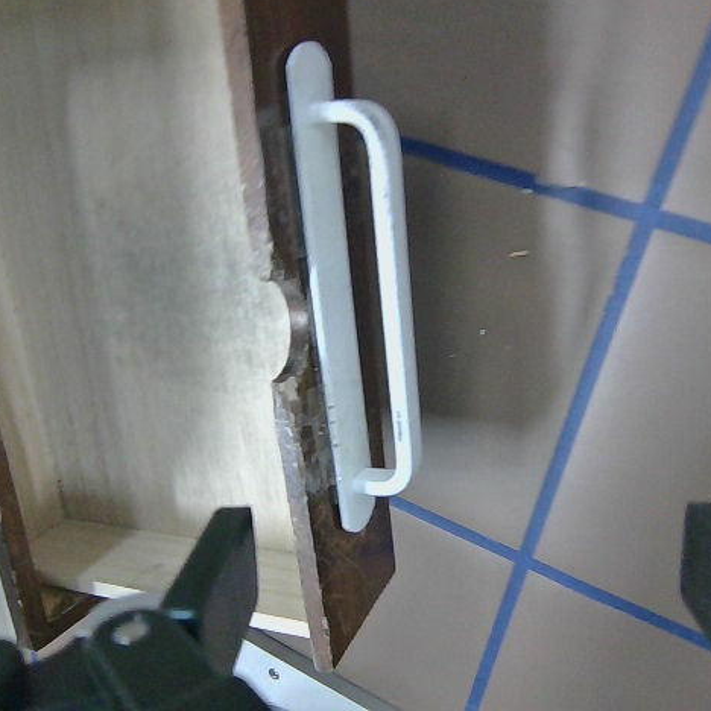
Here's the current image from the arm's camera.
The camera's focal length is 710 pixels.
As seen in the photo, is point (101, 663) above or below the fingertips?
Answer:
below
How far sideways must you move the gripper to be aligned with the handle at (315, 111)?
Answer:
5.1 cm left
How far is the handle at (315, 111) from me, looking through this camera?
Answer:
26.2 cm
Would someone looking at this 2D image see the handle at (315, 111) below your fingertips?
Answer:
no
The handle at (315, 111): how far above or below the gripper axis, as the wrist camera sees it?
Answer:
10.1 cm up
